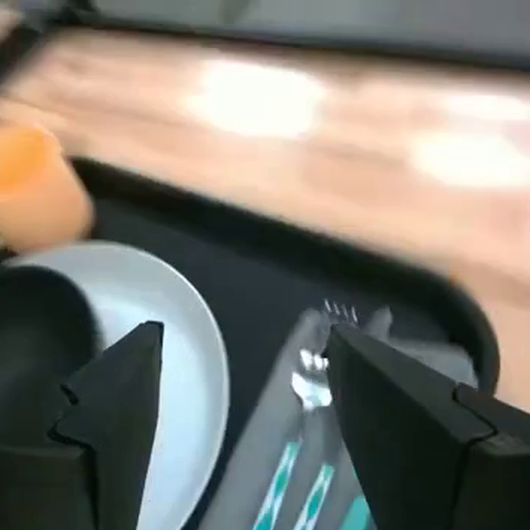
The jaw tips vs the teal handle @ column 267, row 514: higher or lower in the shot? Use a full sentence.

The jaw tips are higher in the shot.

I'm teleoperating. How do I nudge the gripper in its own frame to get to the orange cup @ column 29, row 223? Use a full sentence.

The fingertips will meet the orange cup @ column 29, row 223 after a gripper-frame move of 15.6cm left, 4.7cm down and 28.0cm forward.

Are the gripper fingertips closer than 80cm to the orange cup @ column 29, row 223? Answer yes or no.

Yes.

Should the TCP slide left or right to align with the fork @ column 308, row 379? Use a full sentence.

The side of the gripper that the fork @ column 308, row 379 is on is the right.

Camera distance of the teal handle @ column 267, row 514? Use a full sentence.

Relative to the camera, the teal handle @ column 267, row 514 sits at a depth of 27.4cm.

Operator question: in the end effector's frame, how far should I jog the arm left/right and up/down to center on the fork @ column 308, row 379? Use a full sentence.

To line the gripper up with the fork @ column 308, row 379 in its own frame, it should move 5.3cm right and 12.2cm down.

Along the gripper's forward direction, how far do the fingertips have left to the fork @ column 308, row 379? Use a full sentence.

Projected onto the approach axis, the distance from the fingertips to the fork @ column 308, row 379 comes to 17.3cm.

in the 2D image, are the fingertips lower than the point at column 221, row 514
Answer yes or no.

No.

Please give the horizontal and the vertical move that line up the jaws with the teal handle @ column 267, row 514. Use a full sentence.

Aiming the tool tip at the teal handle @ column 267, row 514 without moving forward requires 2.2cm right and 17.1cm down.

